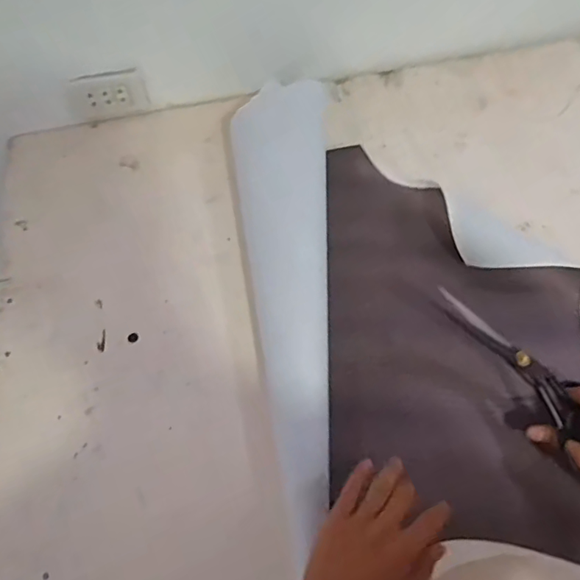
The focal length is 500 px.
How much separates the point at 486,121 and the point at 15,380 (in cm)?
77.9

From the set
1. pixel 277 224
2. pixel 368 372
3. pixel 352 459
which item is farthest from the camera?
pixel 277 224

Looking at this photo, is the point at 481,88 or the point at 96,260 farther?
the point at 481,88

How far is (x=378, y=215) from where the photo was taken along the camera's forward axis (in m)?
0.696

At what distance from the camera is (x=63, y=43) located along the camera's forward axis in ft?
2.402

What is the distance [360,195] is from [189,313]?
0.953 ft

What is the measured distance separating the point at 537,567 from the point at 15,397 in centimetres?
60.7

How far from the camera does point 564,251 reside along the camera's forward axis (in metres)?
0.677

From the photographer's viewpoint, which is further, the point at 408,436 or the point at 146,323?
the point at 146,323

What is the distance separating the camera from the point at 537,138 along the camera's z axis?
0.779 metres

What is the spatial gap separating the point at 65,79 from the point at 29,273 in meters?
0.311

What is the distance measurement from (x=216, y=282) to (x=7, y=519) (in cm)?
35.9

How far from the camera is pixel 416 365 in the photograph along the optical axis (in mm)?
610

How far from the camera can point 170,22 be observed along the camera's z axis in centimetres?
75.7

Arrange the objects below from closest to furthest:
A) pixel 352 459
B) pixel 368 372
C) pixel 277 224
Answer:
pixel 352 459
pixel 368 372
pixel 277 224

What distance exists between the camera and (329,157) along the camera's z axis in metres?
0.731

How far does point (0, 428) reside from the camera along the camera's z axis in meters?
0.581

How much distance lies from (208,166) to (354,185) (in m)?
0.233

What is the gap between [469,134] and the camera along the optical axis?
2.568 ft

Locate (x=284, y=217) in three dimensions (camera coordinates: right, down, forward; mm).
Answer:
(-8, -101, 691)

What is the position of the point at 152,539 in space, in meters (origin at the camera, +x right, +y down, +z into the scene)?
(-0.147, 0.266, 0.528)

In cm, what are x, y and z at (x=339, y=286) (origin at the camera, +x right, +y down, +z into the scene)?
(6.4, -0.4, 63.9)

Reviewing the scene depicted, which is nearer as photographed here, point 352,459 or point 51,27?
point 352,459
